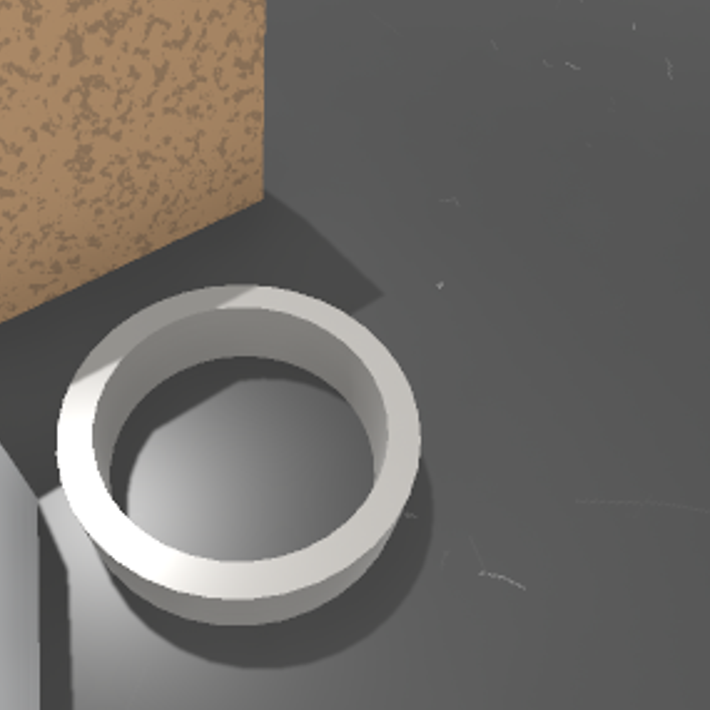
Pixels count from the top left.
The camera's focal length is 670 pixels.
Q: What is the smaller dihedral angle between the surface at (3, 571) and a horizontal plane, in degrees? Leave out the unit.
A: 90
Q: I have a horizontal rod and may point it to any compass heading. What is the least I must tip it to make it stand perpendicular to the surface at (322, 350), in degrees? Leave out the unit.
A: 0
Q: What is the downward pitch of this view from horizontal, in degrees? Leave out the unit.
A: 53
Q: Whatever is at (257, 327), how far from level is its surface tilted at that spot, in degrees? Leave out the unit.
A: 90
